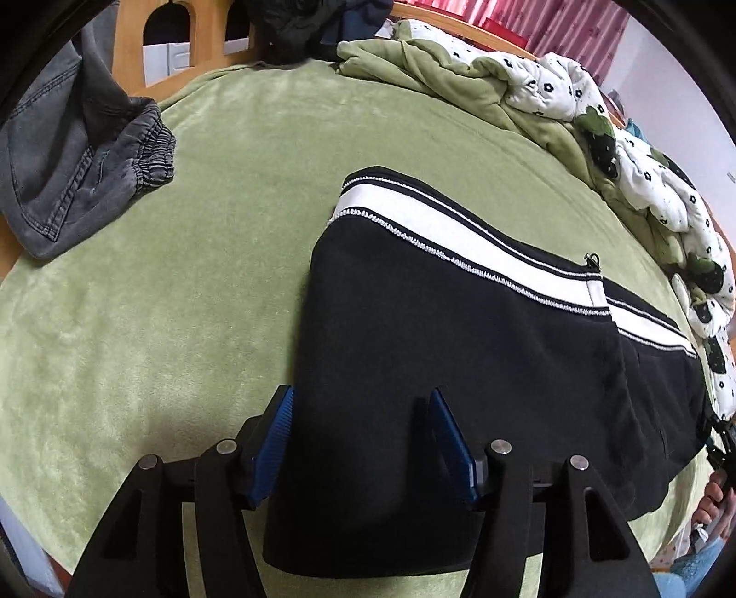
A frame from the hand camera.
[INFO] pixel (189, 250) camera distance: 17.4 cm
[INFO] sensor-to-big bed at pixel (175, 285) distance: 15.8 cm
[INFO] pixel (159, 177)-pixel (393, 285) closer to camera: pixel (393, 285)
[INFO] pixel (281, 330) camera depth: 16.0 cm
